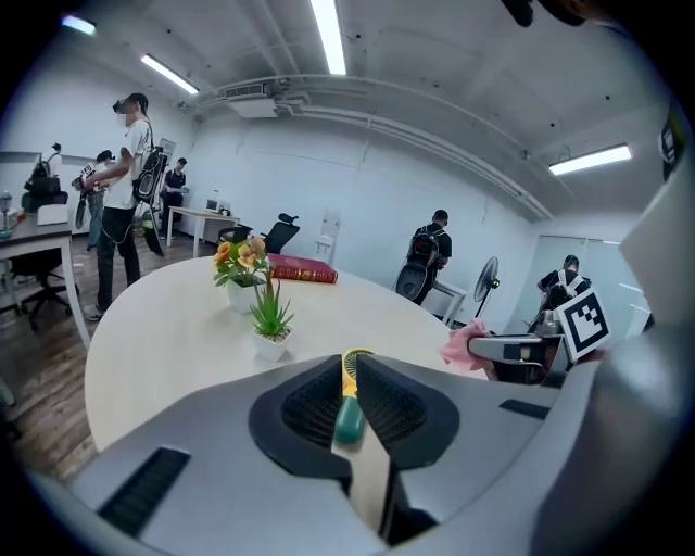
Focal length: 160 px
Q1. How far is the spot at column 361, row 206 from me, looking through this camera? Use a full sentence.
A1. From the lens, the spot at column 361, row 206 is about 273 cm away.

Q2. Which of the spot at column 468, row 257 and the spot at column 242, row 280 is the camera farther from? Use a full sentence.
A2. Seen from the camera, of the spot at column 468, row 257 and the spot at column 242, row 280 the further one is the spot at column 468, row 257.

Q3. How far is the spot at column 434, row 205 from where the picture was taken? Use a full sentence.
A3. Looking through the camera, the spot at column 434, row 205 is about 264 cm away.

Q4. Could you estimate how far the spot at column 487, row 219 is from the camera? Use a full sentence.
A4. The distance between the lens and the spot at column 487, row 219 is 260 cm.

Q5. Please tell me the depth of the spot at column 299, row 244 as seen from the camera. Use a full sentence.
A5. Measured from the camera, the spot at column 299, row 244 is 291 cm away.

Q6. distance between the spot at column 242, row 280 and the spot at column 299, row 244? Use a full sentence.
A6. As the crow flies, the spot at column 242, row 280 to the spot at column 299, row 244 is 274 cm.

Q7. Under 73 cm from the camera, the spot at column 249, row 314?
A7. Yes.

